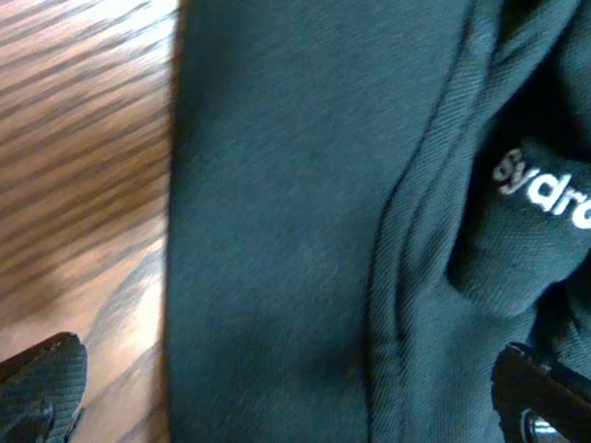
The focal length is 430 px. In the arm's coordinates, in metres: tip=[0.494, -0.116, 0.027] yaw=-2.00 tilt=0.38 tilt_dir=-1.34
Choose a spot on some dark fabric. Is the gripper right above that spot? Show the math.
Dark fabric: pixel (433, 110)
Spot straight below the gripper: (261, 306)
Gap right in the picture ≈ 0.043 m
Gap up in the picture ≈ 0.054 m
Picture right, in the arm's axes = (cos(yaw), sin(yaw)) = (cos(-2.00), sin(-2.00)) = (-0.416, -0.909)
Picture up, in the arm's axes = (-sin(yaw), cos(yaw)) = (0.909, -0.416)
Move = gap right · picture right + gap up · picture up = 0.043 · (-0.416, -0.909) + 0.054 · (0.909, -0.416) = (0.031, -0.062) m
Target = tip + move = (0.494, -0.116) + (0.031, -0.062) = (0.525, -0.178) m
Length of the move = √(0.031² + (-0.062)²) = 0.069 m
Lined up (within 0.02 m)? 0.069 ≥ 0.02, so no
